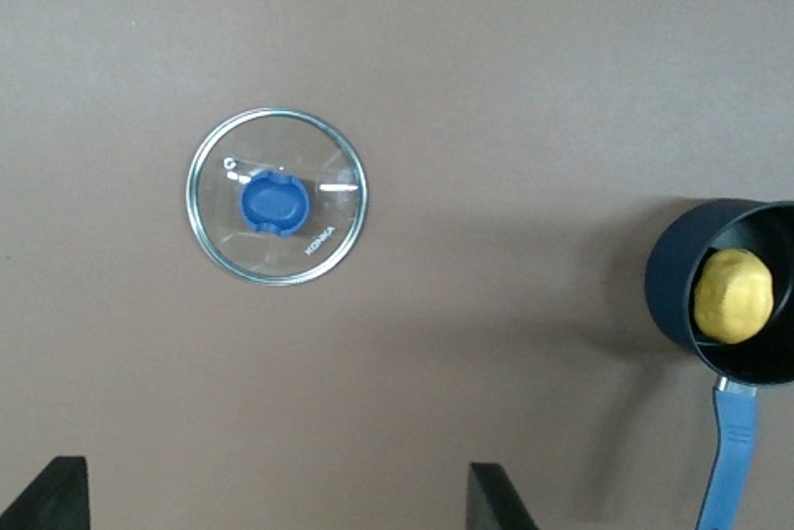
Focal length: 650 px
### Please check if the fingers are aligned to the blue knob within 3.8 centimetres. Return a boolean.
False

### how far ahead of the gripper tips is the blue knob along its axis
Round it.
41 centimetres

